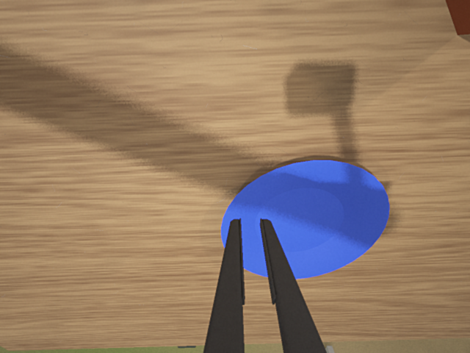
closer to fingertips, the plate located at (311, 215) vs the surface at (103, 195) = plate located at (311, 215)
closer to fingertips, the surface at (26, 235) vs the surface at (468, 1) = surface at (468, 1)
